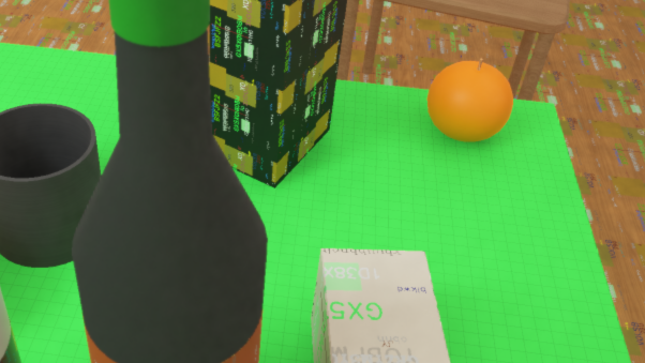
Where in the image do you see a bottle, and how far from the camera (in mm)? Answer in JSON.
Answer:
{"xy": [168, 220], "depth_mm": 247}

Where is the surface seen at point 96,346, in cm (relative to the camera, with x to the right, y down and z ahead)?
(-8.9, 6.5, 28.9)

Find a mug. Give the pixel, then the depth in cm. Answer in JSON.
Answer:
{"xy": [39, 203], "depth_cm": 46.3}

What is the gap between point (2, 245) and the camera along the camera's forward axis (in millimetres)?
496

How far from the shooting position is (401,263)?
448mm

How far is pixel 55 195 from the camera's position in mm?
465

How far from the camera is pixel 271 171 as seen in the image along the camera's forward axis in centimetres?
57.7

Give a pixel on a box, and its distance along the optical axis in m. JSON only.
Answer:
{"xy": [275, 49], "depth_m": 0.504}

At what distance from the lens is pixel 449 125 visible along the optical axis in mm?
627

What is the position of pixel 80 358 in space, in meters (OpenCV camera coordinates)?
(-0.151, 0.110, 0.455)

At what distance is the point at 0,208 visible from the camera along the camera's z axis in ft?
1.53

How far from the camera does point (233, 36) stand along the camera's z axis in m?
0.52

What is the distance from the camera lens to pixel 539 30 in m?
1.42
